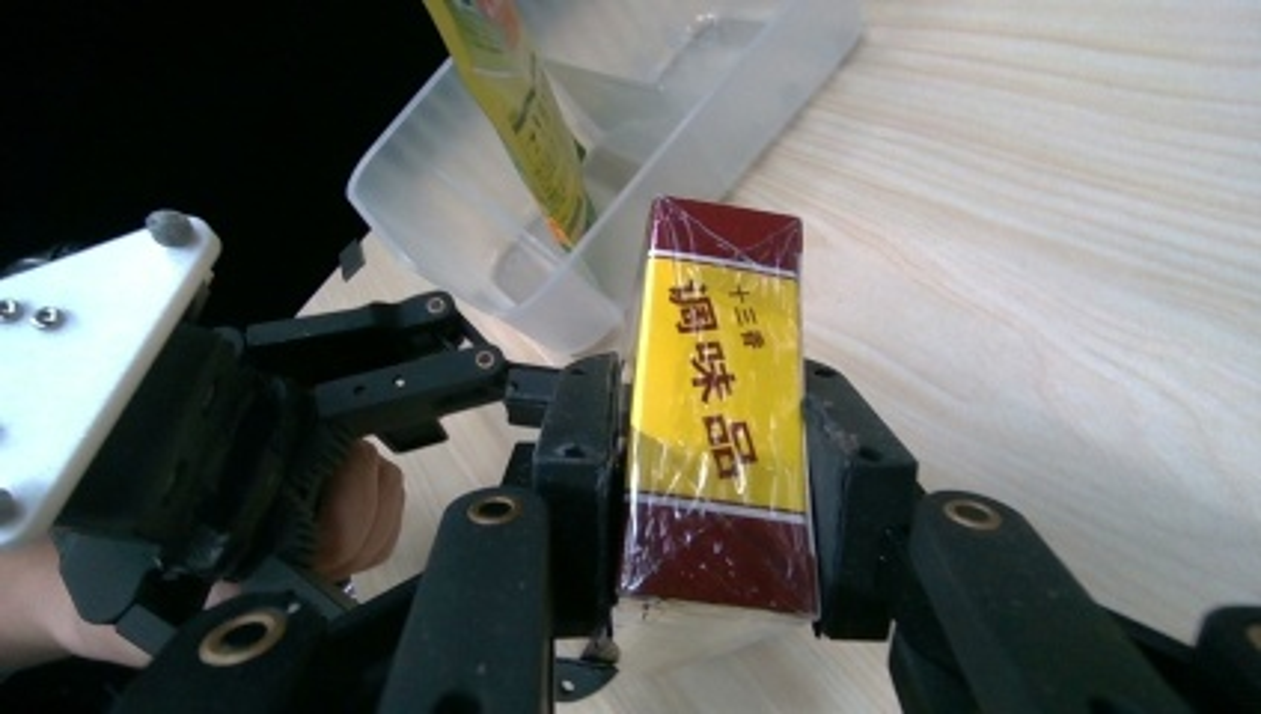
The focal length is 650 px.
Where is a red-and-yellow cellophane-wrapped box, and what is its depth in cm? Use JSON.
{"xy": [721, 539], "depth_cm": 7.6}
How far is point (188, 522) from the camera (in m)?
0.147
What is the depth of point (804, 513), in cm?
7.9
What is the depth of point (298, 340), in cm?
17.6
